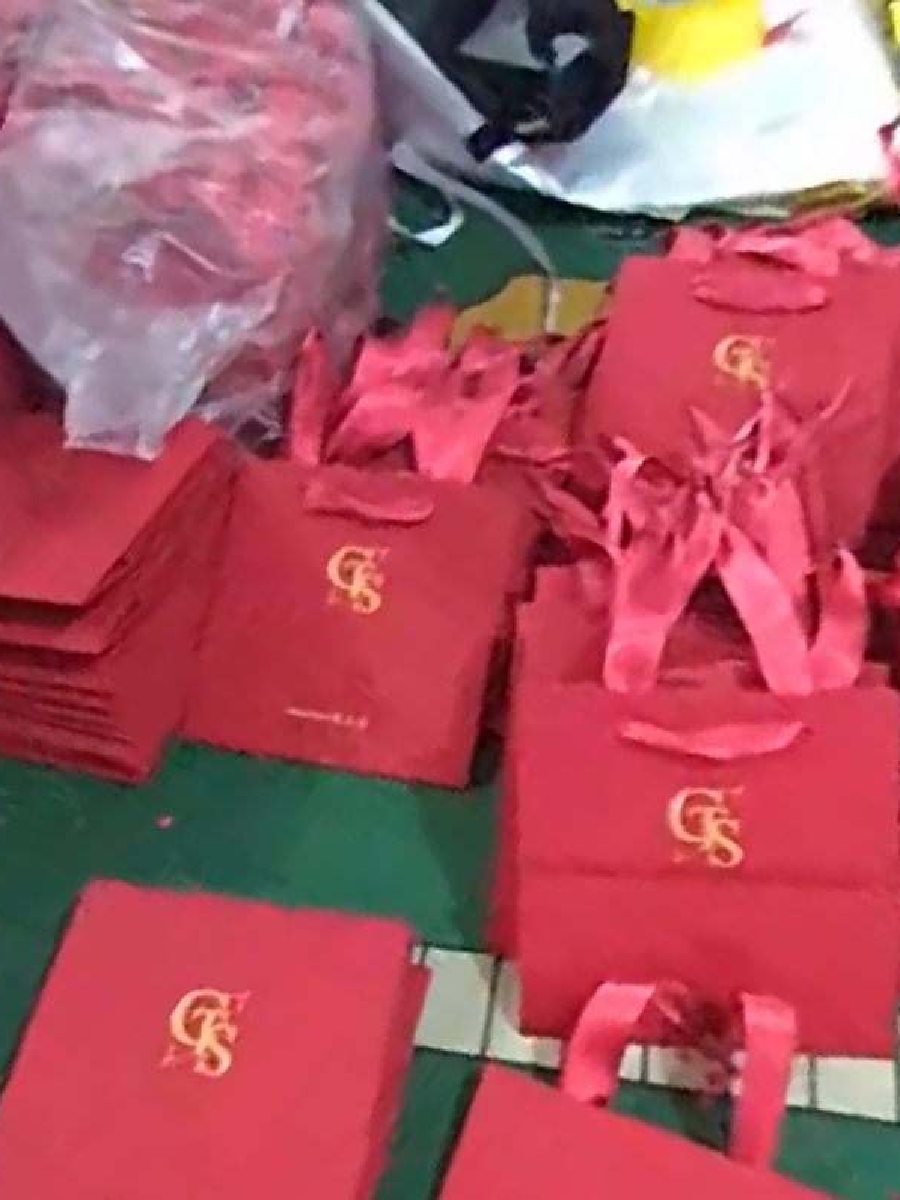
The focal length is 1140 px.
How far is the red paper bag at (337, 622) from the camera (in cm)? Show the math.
Edges: (392, 472), (327, 767)
Real size ≈ 14.3 cm
Size in pixels = √((392 - 327)² + (767 - 472)²) = 302 px
Distance = focal length × real size / size in pixels = 1140 × 14.3 / 302 = 54.0 cm
